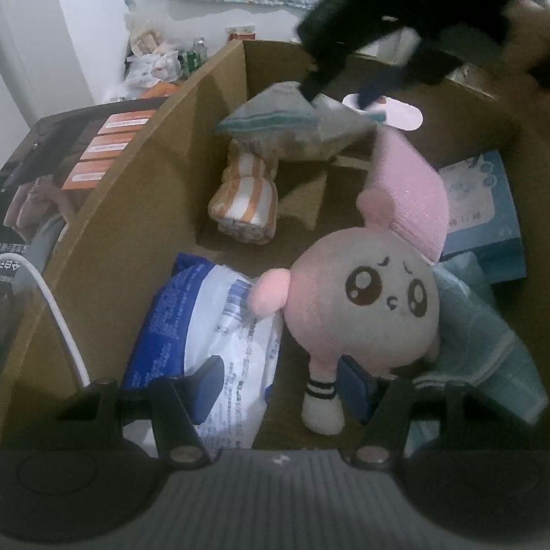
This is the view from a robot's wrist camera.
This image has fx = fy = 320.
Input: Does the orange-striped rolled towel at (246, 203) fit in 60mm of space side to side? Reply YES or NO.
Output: YES.
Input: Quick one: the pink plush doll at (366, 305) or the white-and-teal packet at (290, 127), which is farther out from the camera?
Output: white-and-teal packet
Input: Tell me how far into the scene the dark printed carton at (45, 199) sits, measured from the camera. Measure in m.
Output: 0.341
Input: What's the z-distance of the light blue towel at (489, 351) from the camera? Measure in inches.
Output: 6.1
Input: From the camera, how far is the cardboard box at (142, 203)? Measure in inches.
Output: 6.3
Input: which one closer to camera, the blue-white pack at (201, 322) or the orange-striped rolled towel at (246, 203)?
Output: blue-white pack
